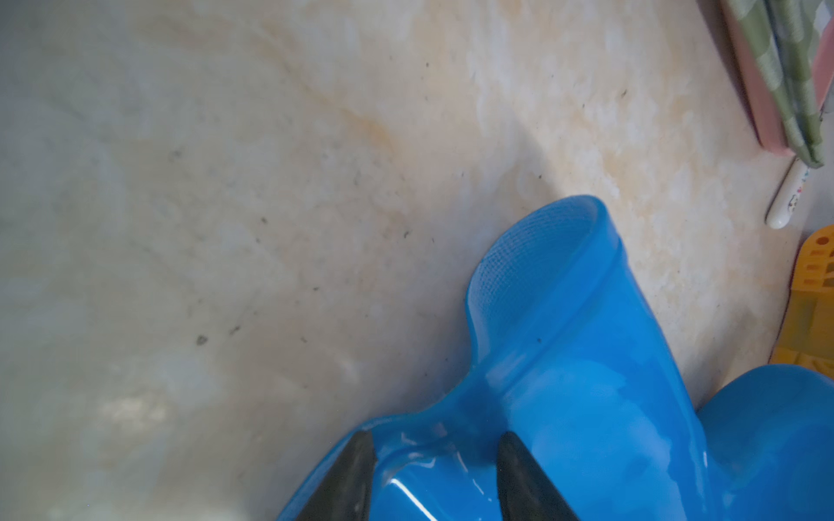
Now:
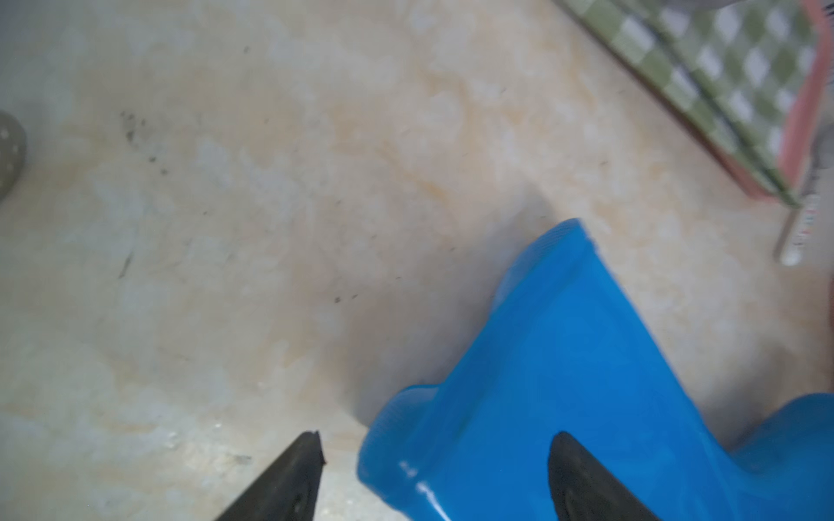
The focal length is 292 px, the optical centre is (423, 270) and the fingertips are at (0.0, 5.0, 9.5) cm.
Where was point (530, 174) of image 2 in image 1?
[526, 107]
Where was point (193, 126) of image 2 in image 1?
out of view
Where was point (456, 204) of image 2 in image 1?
[413, 158]
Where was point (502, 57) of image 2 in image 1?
out of view
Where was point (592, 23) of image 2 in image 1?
out of view
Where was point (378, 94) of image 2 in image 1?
out of view
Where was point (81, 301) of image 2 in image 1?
out of view
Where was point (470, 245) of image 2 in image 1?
[435, 226]
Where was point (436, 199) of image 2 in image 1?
[380, 147]
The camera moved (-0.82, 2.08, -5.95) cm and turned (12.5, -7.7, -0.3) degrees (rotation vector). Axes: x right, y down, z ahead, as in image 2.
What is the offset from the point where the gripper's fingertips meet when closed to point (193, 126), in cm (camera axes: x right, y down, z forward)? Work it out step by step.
Same point in image 1: out of view, so can't triangulate
Depth ~ 12.2 cm
Right of the camera ~ -9.6 cm
Down from the camera ~ -5.7 cm
From the fingertips = (right, down, depth) - fingertips = (-9.6, -5.7, 12.2) - (0.0, 5.0, 9.5) = (-9.6, -10.7, 2.7) cm
Would the fingertips close on that exact spot? no
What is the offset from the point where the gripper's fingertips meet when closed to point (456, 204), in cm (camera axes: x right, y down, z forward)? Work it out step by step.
Same point in image 1: (413, 158)
Lens distortion: small
Corrected for the turn = (413, 158) rotated by (-12.5, 7.7, 0.3) degrees = (452, 226)
Disparity in y = 226 - 204 = 22 px
Pixels from centre = 226 - 270 = -44 px
Depth = (focal length * move down - pixels from centre * move ahead) / disparity = (292 * 2.08 - (-44) * (-5.95)) / 22 = (607.36 - 261.8) / 22 = 345.56 / 22 = 15.7 cm
Right of the camera ~ 1.8 cm
Down from the camera ~ -3.3 cm
From the fingertips = (right, down, depth) - fingertips = (1.8, -3.3, 15.7) - (0.0, 5.0, 9.5) = (1.8, -8.3, 6.2) cm
Would the fingertips close on that exact spot? no
